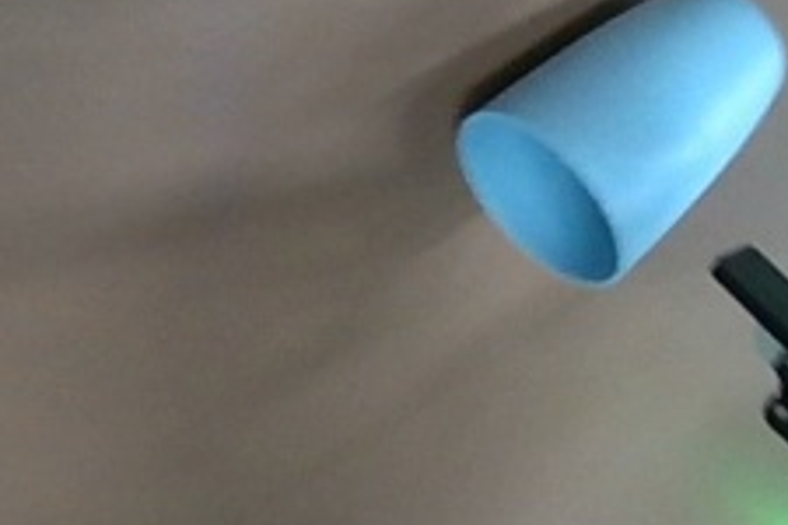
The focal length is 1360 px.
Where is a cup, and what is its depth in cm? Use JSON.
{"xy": [597, 152], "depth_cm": 45.5}
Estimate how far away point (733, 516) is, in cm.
80.3
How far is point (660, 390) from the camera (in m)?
0.680
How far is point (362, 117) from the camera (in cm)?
46.9
